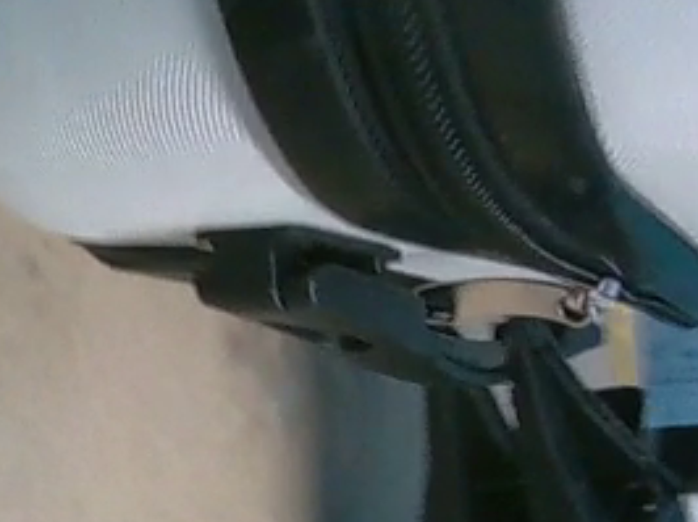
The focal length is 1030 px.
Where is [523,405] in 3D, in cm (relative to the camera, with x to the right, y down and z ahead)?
(4.4, 3.7, 27.0)

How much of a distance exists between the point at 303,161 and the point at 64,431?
0.328ft

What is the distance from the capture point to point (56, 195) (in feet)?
0.547

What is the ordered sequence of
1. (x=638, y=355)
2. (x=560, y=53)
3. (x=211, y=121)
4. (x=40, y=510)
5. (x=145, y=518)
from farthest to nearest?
(x=638, y=355), (x=145, y=518), (x=40, y=510), (x=211, y=121), (x=560, y=53)

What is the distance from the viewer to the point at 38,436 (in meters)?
0.207

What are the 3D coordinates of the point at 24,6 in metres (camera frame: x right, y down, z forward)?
(-0.047, -0.037, 0.147)

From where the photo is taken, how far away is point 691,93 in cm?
13.4

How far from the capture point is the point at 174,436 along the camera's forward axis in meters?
0.252

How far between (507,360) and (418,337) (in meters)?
0.064

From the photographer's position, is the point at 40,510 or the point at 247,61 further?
the point at 40,510

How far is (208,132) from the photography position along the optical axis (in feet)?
0.494

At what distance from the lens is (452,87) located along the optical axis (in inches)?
5.29

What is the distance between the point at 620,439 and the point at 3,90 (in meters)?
0.202

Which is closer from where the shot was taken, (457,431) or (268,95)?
(268,95)

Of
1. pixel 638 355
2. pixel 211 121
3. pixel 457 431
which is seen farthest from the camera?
pixel 638 355

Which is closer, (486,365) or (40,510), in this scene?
(40,510)

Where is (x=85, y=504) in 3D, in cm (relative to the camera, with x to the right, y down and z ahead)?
(-5.8, 5.4, 21.8)

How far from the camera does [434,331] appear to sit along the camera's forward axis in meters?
0.239

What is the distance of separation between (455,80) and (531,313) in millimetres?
140

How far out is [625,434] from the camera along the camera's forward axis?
11.64 inches

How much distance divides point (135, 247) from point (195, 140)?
0.142 feet

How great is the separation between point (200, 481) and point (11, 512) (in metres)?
0.071

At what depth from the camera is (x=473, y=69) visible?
133mm
